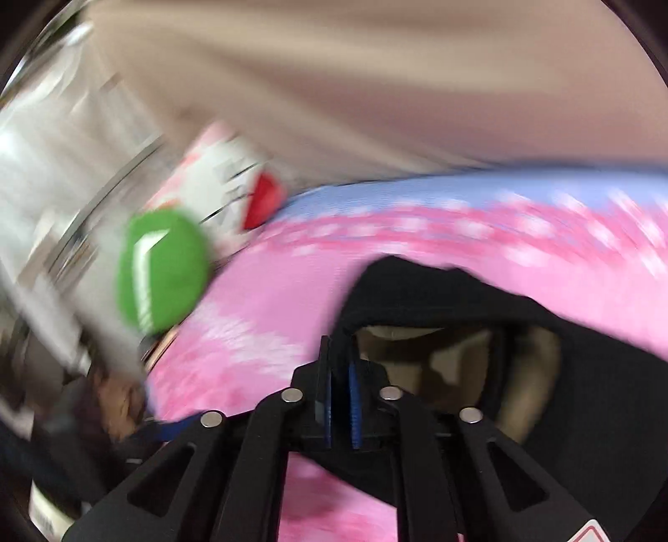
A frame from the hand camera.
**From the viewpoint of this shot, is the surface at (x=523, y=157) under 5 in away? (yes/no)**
No

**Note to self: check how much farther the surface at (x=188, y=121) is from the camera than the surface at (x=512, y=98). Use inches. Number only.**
15.0

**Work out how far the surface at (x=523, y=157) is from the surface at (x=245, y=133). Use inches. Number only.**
23.5

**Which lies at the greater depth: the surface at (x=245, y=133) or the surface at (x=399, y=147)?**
surface at (x=245, y=133)

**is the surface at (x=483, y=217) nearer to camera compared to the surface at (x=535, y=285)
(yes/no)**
No

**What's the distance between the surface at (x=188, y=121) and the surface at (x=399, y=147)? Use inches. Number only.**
24.5

